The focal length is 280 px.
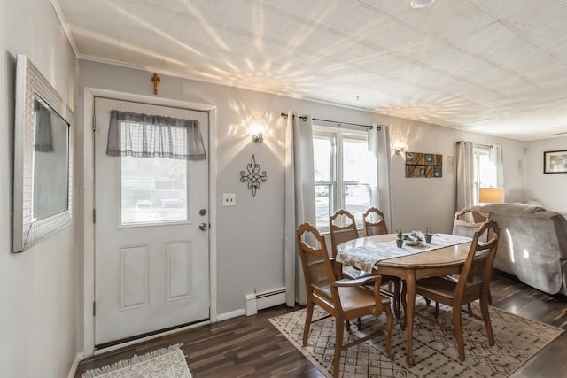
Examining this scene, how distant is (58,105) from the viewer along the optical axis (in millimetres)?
1593

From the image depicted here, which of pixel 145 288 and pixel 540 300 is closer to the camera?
pixel 145 288

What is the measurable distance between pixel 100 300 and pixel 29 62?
195cm

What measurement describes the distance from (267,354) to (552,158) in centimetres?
753

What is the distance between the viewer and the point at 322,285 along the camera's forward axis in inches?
90.5

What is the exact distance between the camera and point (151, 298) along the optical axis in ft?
8.34

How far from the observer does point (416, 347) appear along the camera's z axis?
2.29 m

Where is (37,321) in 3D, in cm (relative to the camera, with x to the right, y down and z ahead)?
(-117, 63, 134)

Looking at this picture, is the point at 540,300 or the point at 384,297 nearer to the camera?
the point at 384,297

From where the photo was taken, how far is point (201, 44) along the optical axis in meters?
2.10

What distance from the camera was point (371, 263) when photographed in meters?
2.20

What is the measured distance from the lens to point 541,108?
12.8ft

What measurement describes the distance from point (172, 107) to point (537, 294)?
180 inches

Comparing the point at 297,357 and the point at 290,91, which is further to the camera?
the point at 290,91

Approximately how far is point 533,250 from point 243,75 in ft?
12.7

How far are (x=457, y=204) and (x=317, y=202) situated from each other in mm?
2993

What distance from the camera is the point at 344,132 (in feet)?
12.4

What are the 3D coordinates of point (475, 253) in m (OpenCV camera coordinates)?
(1.44, 0.48, 2.12)

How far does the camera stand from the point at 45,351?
57.1 inches

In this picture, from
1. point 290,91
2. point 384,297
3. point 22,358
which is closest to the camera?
point 22,358

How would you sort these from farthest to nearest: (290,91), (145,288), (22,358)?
(290,91), (145,288), (22,358)

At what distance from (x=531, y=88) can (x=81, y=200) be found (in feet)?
15.0

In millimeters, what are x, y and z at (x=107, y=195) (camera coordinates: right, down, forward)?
(-1478, 52, 2377)
